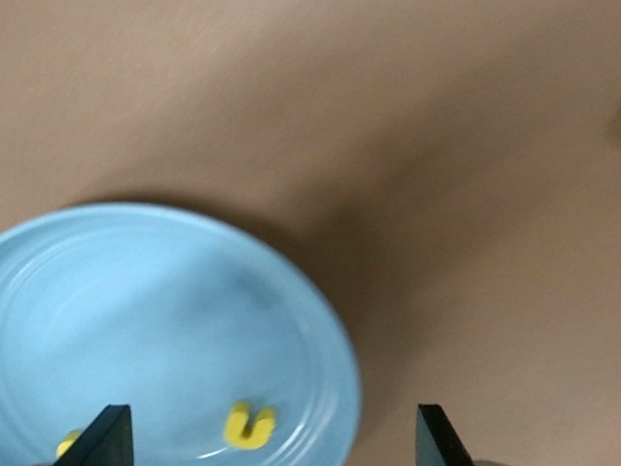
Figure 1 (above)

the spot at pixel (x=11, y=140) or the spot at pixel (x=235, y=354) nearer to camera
The spot at pixel (x=11, y=140)
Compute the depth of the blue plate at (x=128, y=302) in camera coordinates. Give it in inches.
8.8 inches
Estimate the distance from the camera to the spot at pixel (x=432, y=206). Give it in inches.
8.6 inches
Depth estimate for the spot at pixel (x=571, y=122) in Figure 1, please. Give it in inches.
8.2 inches
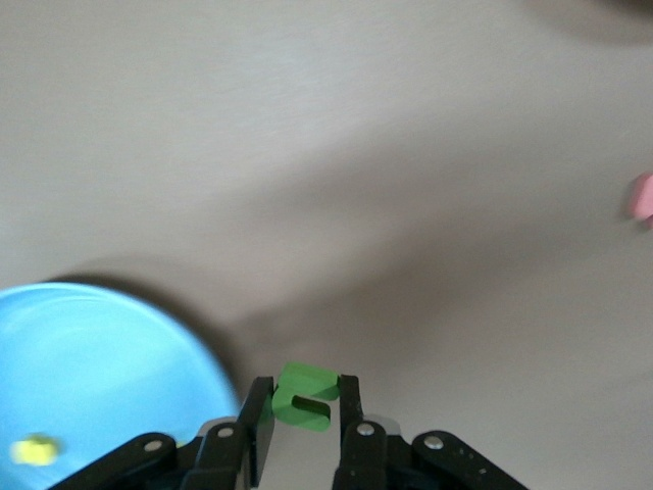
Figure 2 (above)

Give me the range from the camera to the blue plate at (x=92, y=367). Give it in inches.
10.3 inches
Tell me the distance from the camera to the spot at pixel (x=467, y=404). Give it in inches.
10.7 inches
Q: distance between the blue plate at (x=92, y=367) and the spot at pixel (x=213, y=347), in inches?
3.2 inches
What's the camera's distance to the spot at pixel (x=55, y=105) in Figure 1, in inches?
7.8 inches
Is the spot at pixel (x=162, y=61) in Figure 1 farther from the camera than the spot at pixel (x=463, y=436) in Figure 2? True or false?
False
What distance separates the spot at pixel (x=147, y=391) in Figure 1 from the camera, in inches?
9.5 inches
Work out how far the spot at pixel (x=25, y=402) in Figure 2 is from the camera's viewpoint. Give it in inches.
10.6 inches
